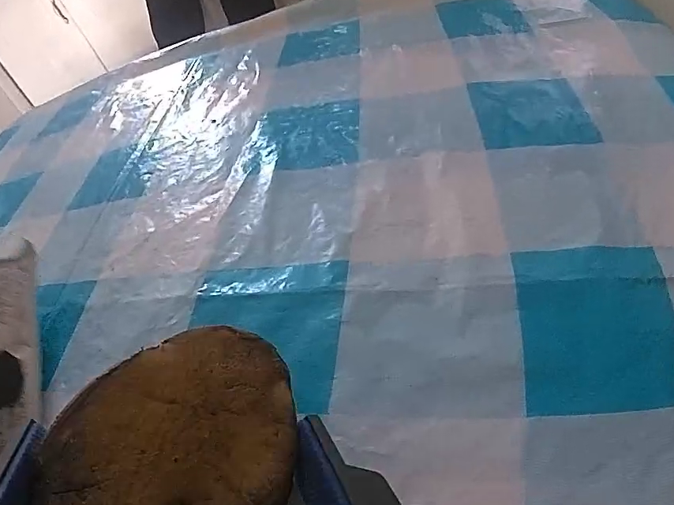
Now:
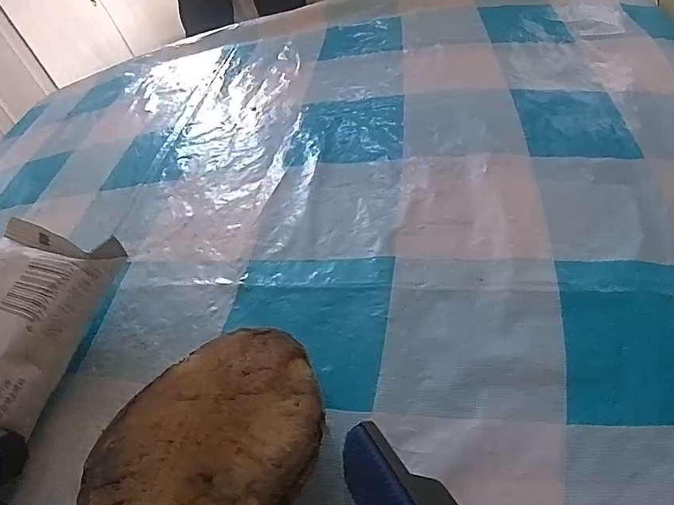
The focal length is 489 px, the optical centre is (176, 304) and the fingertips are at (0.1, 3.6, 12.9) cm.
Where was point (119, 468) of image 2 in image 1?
[82, 472]
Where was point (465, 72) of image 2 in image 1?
[422, 71]
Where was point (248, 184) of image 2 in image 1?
[207, 196]
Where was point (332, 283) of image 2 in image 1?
[288, 289]
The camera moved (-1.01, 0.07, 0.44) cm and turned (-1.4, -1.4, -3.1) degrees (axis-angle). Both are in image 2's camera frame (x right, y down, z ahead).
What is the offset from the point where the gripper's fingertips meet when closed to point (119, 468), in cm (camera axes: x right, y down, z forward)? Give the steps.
Same point in image 1: (82, 472)
Lens distortion: too large to triangulate
Estimated depth ≈ 11.9 cm
Right of the camera ≈ -1.4 cm
Down from the camera ≈ 4.2 cm
Offset = (right, down, depth) − fingertips = (-1.4, 4.2, 11.9) − (0.1, 3.6, 12.9) = (-1.5, 0.6, -1.0) cm
Is that point where the fingertips would close? yes
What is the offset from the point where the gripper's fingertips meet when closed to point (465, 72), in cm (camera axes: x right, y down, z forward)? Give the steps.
Same point in image 1: (422, 71)
Lens distortion: too large to triangulate
Estimated depth ≈ 20.3 cm
Right of the camera ≈ 15.3 cm
Down from the camera ≈ -12.3 cm
Offset = (right, down, depth) − fingertips = (15.3, -12.3, 20.3) − (0.1, 3.6, 12.9) = (15.2, -15.9, 7.4) cm
Is that point where the fingertips would close? no
